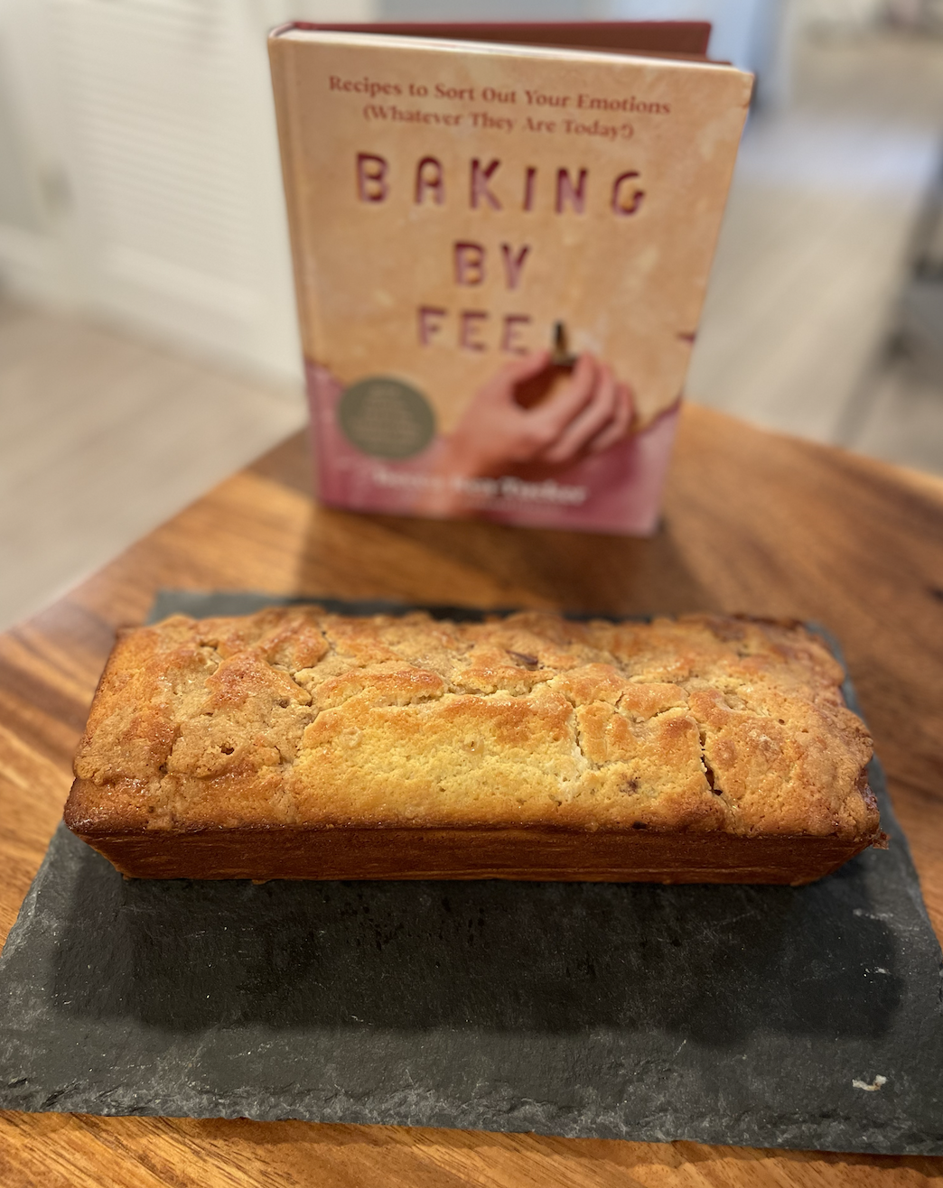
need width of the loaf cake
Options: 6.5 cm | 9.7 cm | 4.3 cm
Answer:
9.7 cm
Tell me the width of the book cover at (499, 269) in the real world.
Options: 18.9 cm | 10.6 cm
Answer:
18.9 cm
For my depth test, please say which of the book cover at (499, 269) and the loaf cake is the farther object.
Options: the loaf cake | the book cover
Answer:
the book cover
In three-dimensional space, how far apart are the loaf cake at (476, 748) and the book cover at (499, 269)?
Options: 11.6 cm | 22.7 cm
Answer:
22.7 cm
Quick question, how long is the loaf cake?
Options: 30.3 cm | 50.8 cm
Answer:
30.3 cm
